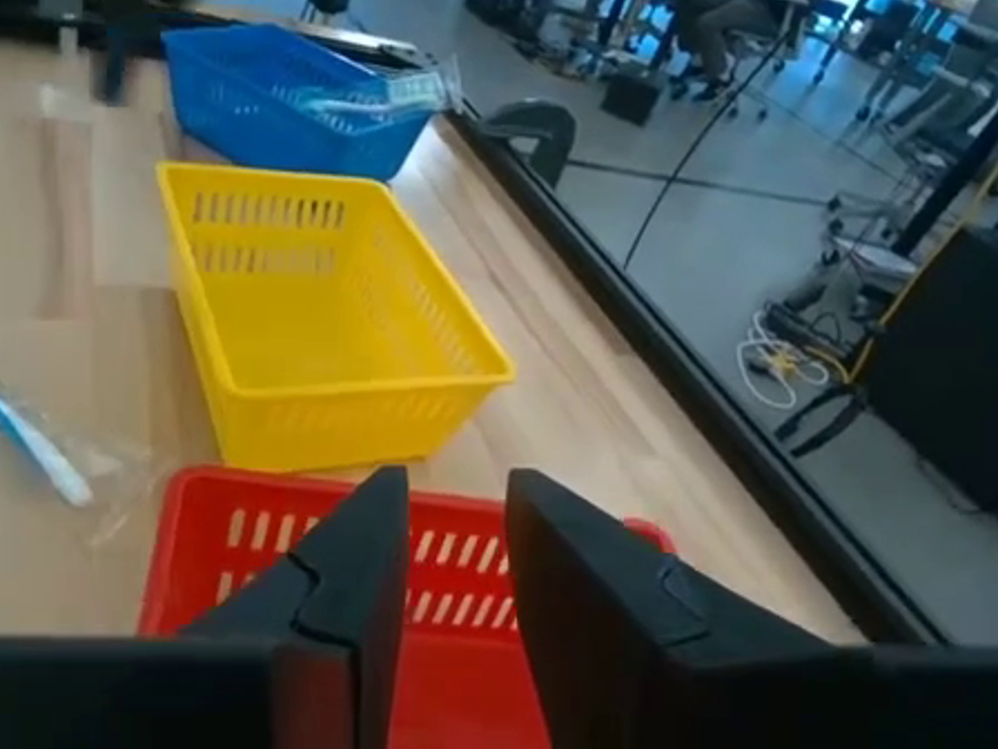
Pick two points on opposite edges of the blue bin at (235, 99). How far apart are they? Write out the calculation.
Actual span ≈ 16.1 cm
Edge pixels: (166, 51), (401, 164)
Span in pixels = √((401 − 166)² + (164 − 51)²) = 261 px
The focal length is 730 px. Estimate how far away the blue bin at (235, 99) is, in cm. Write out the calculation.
Depth = focal length × actual span ÷ span in pixels = 730 × 16.1 ÷ 261 = 45.0 cm
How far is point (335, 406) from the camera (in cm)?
25.8
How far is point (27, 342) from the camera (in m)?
0.29
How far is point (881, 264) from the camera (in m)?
2.66
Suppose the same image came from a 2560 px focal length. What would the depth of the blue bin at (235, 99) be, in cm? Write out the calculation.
Depth = focal length × actual span ÷ span in pixels = 2560 × 16.1 ÷ 261 = 157.9 cm
